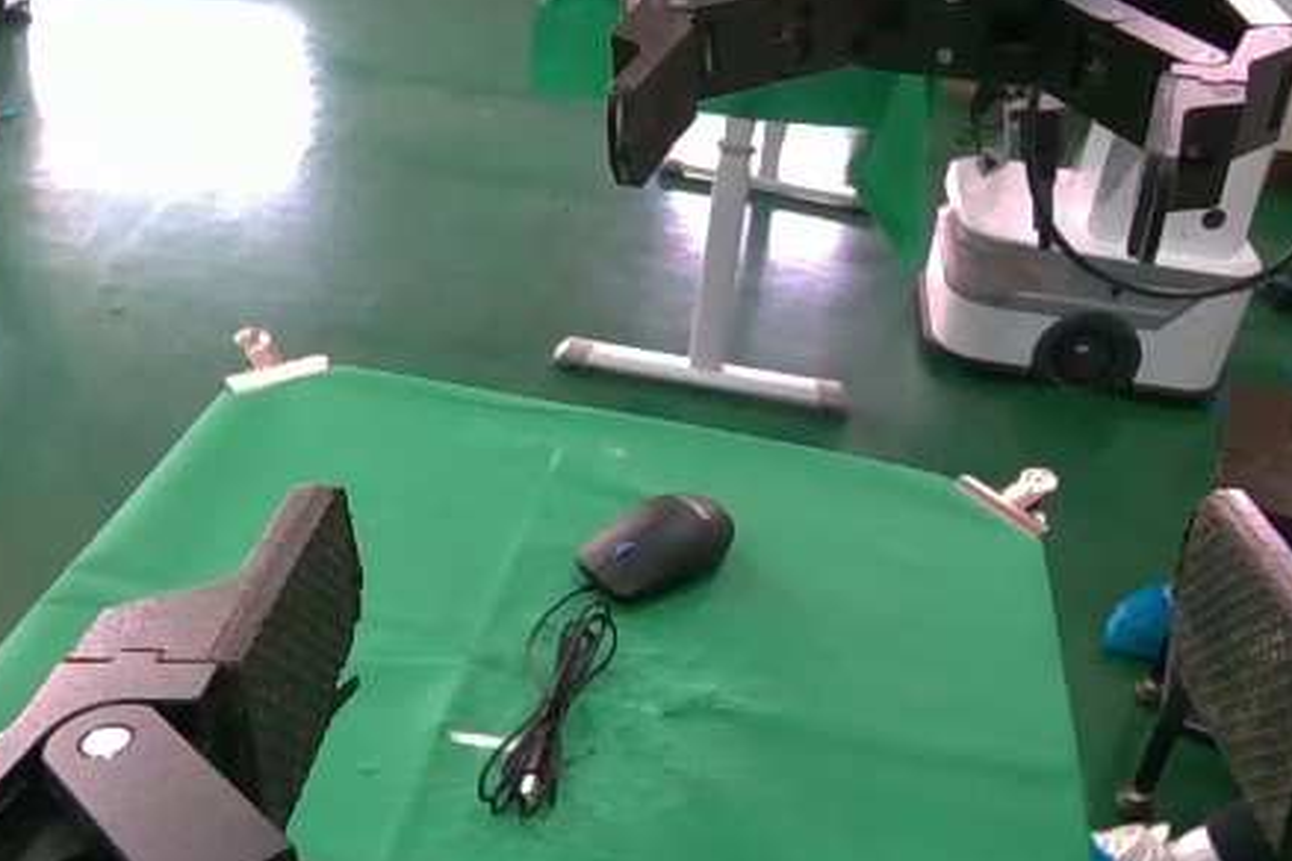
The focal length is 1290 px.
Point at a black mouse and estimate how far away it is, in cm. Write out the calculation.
Pixel: (656, 541)
Edges: (593, 587), (725, 508)
Size in pixels = √((725 - 593)² + (587 - 508)²) = 154 px
True size ≈ 9.6 cm
Distance from the camera = focal length · true size / size in pixels = 1290 · 9.6 / 154 = 80.4 cm
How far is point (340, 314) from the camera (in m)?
2.279
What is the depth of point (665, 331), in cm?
233.0
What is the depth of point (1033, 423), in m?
2.244
